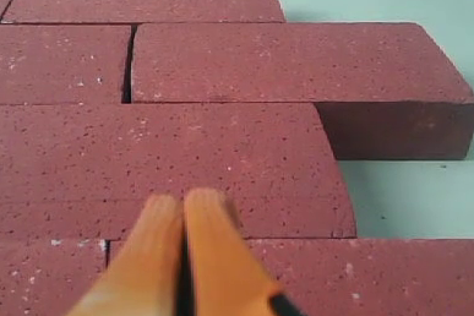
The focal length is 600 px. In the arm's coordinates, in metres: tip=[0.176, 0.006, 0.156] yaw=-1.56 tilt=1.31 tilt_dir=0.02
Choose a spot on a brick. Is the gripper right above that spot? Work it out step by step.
Brick: at (391, 97)
Spot straight below the gripper: below the picture
Error right in the picture ≈ 0.138 m
Error up in the picture ≈ 0.247 m
Picture right, in the arm's axes = (cos(yaw), sin(yaw)) = (cos(-1.56), sin(-1.56)) = (0.011, -1.000)
Picture up, in the arm's axes = (-sin(yaw), cos(yaw)) = (1.000, 0.011)
Move = error right * picture right + error up * picture up = 0.138 * (0.011, -1.000) + 0.247 * (1.000, 0.011) = (0.249, -0.135) m
Target = tip + move = (0.176, 0.006) + (0.249, -0.135) = (0.425, -0.129) m
Distance to move = sqrt(0.249^2 + (-0.135)^2) = 0.283 m
Lined up (within 0.02 m)? 0.283 >= 0.02, so no
